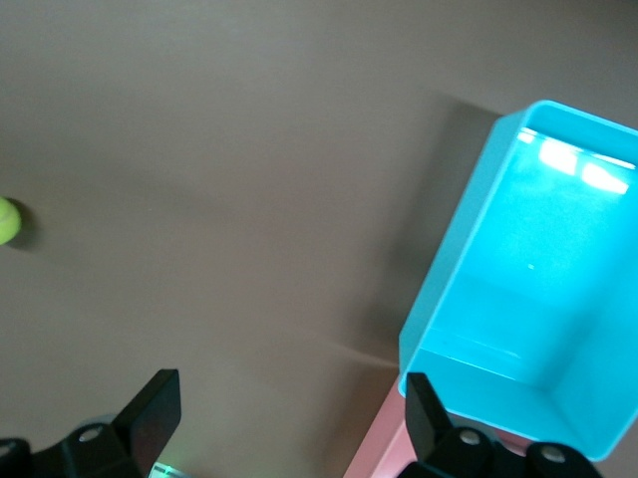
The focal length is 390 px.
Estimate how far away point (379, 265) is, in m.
0.474
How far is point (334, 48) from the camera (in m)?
0.407
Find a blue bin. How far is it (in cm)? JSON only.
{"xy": [521, 328], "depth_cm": 48.8}
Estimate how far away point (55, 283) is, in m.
0.513
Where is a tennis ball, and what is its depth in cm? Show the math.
Location: (10, 216)
Edges: (10, 202), (10, 239)
Span in pixels = 239 − 202 = 37 px
Physical span ≈ 4.5 cm
Distance from the camera = focal length × physical span ÷ span in pixels = 390 × 4.5 ÷ 37 = 47.4 cm
